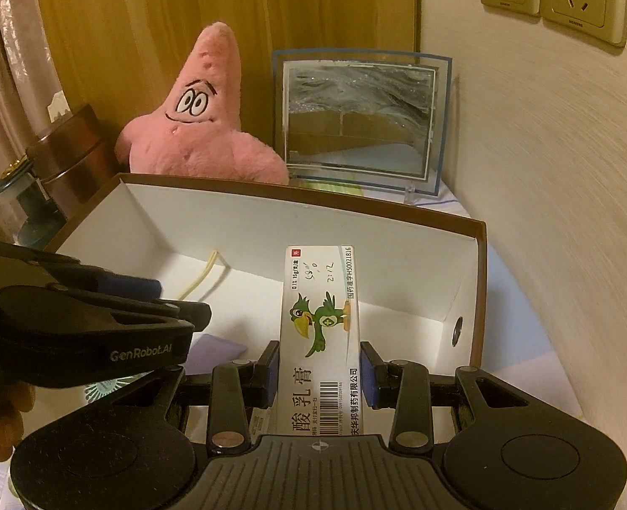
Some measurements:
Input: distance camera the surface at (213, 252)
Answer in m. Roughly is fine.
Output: ~0.31 meters
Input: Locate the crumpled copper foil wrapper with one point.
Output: The camera can't see the crumpled copper foil wrapper from here.
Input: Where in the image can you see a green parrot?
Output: (320, 319)
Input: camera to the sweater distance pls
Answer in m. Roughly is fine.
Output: I can't tell, because I don't see any sweater.
